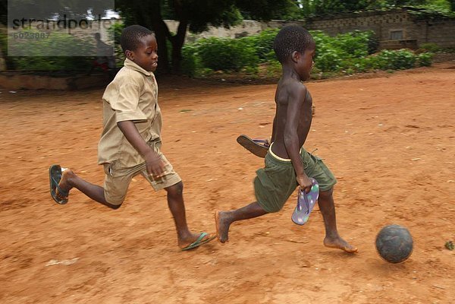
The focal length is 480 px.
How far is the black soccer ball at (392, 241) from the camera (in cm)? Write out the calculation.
Opposite edges: (393, 224), (393, 263)
Actual span ≈ 22.8 cm
Span in the image = 263 − 224 = 39 px
Distance from the camera = focal length × actual span / span in the image = 480 × 22.8 / 39 = 280.6 cm
